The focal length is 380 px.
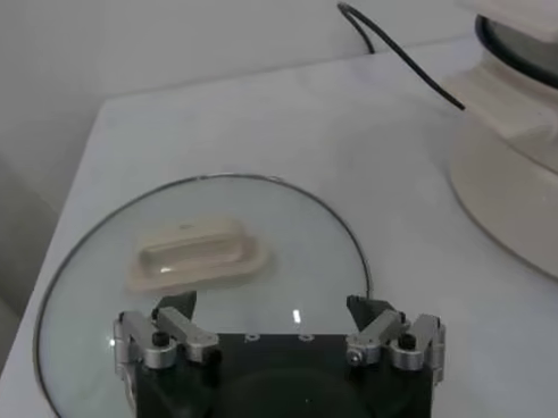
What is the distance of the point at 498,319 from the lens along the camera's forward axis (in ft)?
0.893

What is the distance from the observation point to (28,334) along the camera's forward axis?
28.5 centimetres

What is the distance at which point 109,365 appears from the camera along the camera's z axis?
0.854ft

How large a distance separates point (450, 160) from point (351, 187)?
0.101m

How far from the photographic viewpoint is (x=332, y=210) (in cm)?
35.8

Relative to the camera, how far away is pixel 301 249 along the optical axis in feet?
1.081

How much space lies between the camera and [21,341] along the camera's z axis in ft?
0.921

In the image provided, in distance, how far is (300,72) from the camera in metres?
0.591

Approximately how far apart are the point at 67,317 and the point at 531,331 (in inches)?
13.60

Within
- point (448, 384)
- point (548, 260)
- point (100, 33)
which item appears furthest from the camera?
point (100, 33)

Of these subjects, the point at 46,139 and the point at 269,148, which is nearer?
the point at 269,148

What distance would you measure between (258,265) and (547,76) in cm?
22.2

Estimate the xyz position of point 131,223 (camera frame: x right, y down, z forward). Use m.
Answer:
(-0.149, 0.014, 0.367)

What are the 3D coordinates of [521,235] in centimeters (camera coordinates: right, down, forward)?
(18.2, 2.0, 29.4)

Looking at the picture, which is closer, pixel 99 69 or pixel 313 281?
pixel 313 281

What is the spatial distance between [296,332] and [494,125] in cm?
18.8

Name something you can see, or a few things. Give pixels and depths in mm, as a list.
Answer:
- white handle (193,255): 280 mm

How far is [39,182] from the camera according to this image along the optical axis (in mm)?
620
